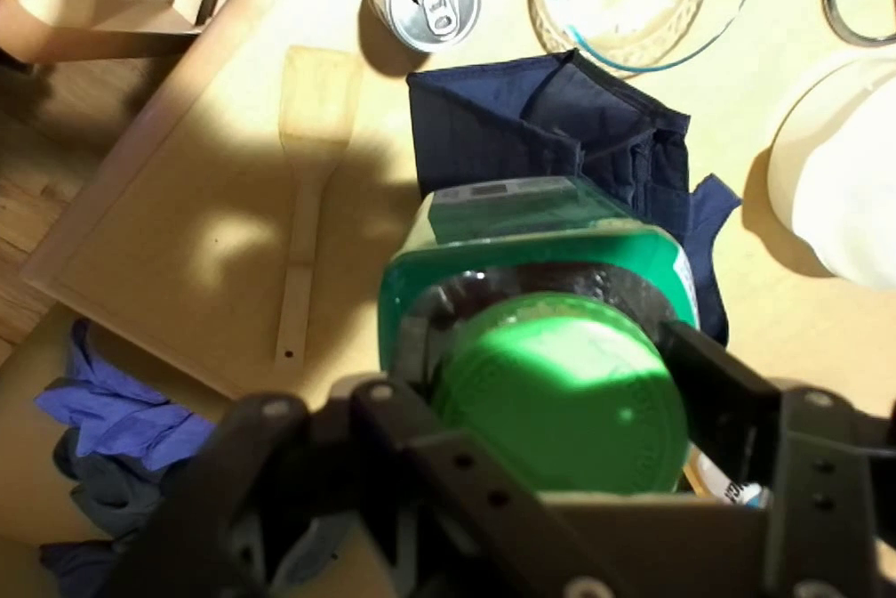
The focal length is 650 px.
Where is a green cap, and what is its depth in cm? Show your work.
Position in the image: (556, 387)
Edges: (437, 388), (679, 396)
Span in pixels = sqrt((679 - 437)^2 + (396 - 388)^2) = 242 px
Actual span: about 5.1 cm
Depth = focal length * actual span / span in pixels = 650 * 5.1 / 242 = 13.7 cm
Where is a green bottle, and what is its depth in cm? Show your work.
Position in the image: (533, 283)
Edges: (379, 328), (651, 337)
Span in pixels = sqrt((651 - 379)^2 + (337 - 328)^2) = 272 px
Actual span: about 6.9 cm
Depth = focal length * actual span / span in pixels = 650 * 6.9 / 272 = 16.5 cm
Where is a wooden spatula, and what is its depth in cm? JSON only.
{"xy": [320, 71], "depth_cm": 51.9}
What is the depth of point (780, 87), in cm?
60.4
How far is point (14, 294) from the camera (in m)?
1.415
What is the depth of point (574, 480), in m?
0.139
